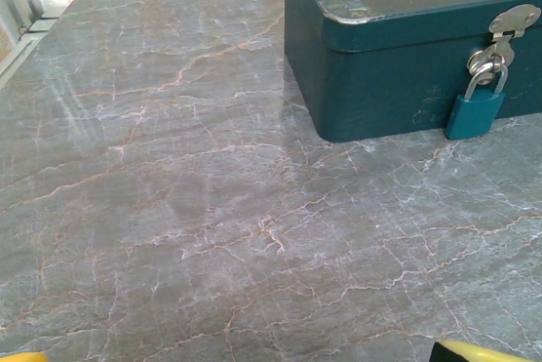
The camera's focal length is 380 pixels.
how long is the padlock
(A) 6.1 cm (B) 4.2 cm
-> (B)
